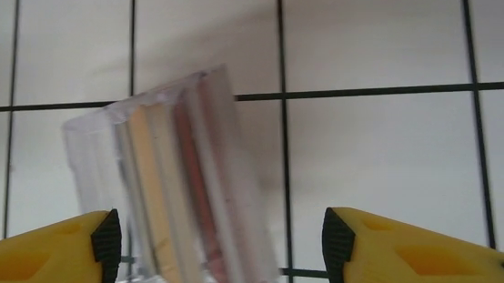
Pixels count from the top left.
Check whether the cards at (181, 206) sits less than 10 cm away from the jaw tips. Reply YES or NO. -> YES
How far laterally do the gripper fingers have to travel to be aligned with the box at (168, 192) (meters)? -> Just about 0.022 m to the left.
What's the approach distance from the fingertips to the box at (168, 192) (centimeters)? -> About 5.7 cm along the axis.
